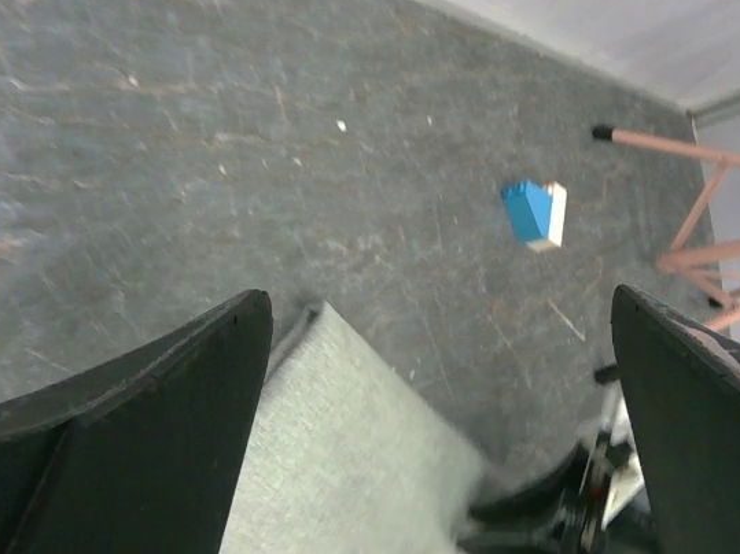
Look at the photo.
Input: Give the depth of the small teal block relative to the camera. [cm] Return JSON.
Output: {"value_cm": 57.8}
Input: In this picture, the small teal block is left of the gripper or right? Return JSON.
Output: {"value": "right"}
